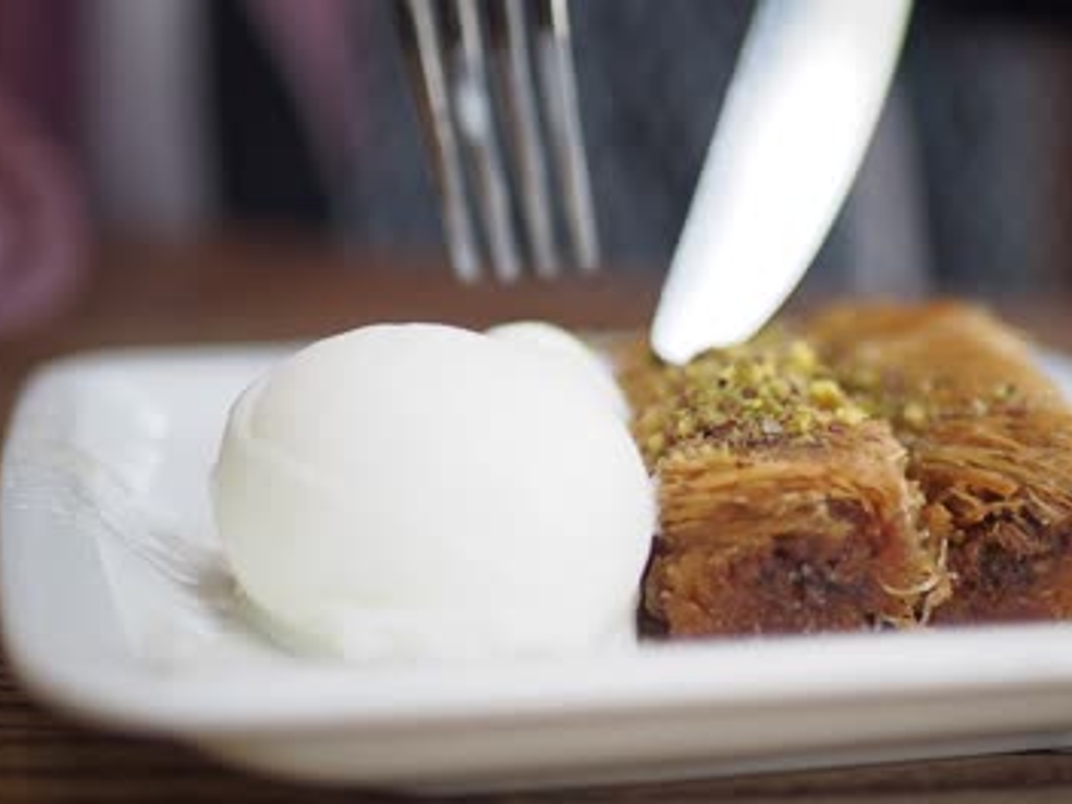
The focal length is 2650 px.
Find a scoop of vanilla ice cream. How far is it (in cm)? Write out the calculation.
Position in the image: (433, 497)
Edges: (214, 473), (653, 525)
Size in the image = √((653 - 214)² + (525 - 473)²) = 442 px
Physical size ≈ 5.5 cm
Distance from the camera = focal length · physical size / size in the image = 2650 · 5.5 / 442 = 33.0 cm
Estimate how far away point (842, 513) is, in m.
0.34
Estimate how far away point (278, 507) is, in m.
0.33
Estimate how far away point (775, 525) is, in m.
0.34
